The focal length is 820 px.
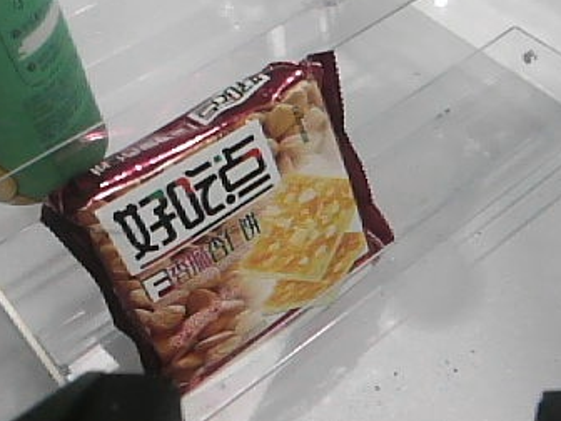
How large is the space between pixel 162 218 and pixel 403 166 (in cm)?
19.5

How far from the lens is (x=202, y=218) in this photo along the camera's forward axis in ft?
1.186

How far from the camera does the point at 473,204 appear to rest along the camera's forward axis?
18.64 inches

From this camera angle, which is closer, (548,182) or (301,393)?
(301,393)

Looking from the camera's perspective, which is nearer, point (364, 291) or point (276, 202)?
point (276, 202)

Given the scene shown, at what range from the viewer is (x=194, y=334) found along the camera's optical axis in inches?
15.07

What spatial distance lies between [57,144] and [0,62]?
0.046m

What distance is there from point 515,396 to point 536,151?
170 millimetres

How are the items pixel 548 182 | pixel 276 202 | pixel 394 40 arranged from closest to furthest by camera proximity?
pixel 276 202
pixel 548 182
pixel 394 40

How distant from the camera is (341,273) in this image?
42.3cm

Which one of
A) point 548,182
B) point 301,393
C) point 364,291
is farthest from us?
point 548,182

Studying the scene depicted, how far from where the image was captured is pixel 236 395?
1.345 ft

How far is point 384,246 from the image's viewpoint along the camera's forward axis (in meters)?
0.442

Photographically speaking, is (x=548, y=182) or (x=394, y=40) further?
(x=394, y=40)

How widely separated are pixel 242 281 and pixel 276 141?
0.226 feet

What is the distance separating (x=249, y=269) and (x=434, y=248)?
0.403 ft

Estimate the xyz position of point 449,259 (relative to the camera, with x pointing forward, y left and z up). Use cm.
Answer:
(45.0, -9.5, -2.7)

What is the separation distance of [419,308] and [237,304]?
10.3cm

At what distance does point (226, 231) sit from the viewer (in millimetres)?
371

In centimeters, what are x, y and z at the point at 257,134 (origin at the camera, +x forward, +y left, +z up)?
(36.2, 1.0, 3.3)

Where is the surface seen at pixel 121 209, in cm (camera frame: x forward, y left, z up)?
(34.0, 6.4, 0.0)

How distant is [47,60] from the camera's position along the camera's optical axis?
33.3cm

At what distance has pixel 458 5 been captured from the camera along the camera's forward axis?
0.592 m
